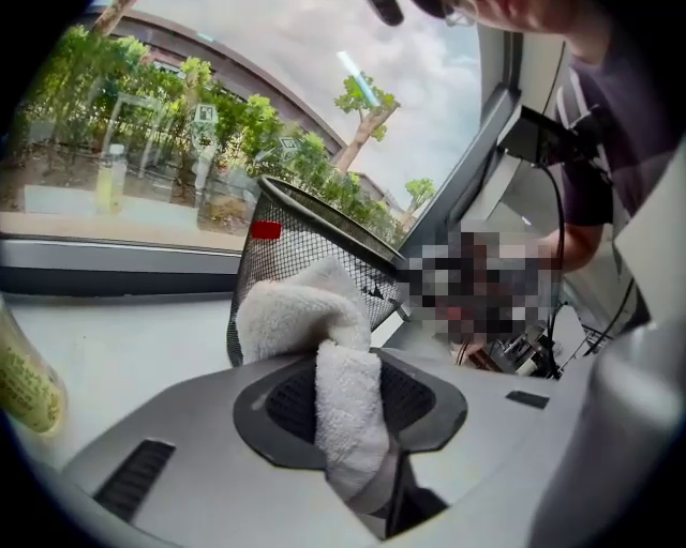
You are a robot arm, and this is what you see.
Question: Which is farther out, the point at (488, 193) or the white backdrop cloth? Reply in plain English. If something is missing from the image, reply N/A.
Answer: N/A

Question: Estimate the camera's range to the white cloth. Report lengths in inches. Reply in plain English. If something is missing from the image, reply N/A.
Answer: Somewhere near 3.4 in.

